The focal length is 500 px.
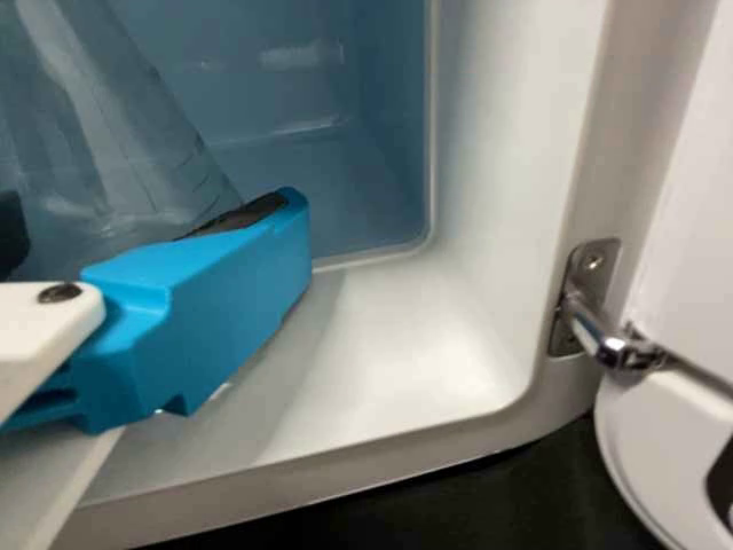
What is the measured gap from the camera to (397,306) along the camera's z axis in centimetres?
15.6

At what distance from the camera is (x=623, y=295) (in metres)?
0.109

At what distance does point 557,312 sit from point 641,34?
5.9 centimetres

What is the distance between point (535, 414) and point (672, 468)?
34 mm

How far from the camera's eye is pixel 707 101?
8.3 centimetres

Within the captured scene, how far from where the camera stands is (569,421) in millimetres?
146

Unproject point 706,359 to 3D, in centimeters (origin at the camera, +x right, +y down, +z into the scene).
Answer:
(6.3, 1.6, 9.4)

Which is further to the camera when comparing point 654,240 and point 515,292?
point 515,292

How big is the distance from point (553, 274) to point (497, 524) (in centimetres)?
7.2

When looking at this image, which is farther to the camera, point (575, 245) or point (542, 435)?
point (542, 435)

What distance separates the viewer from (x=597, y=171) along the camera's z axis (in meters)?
0.097

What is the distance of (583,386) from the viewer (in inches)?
5.27

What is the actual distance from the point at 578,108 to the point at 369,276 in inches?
3.56

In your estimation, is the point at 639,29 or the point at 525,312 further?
the point at 525,312

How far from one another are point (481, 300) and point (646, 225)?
0.161 ft

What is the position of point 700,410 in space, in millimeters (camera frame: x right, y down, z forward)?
(67, 28, 101)

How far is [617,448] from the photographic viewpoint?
122 mm

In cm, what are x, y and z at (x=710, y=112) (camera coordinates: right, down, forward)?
(5.6, -2.6, 8.2)

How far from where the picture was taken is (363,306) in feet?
0.516

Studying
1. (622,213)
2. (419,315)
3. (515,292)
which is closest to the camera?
(622,213)

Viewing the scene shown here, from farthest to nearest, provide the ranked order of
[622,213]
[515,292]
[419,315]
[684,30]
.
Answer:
1. [419,315]
2. [515,292]
3. [622,213]
4. [684,30]

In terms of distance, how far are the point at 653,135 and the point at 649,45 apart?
0.017 m

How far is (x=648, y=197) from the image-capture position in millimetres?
99
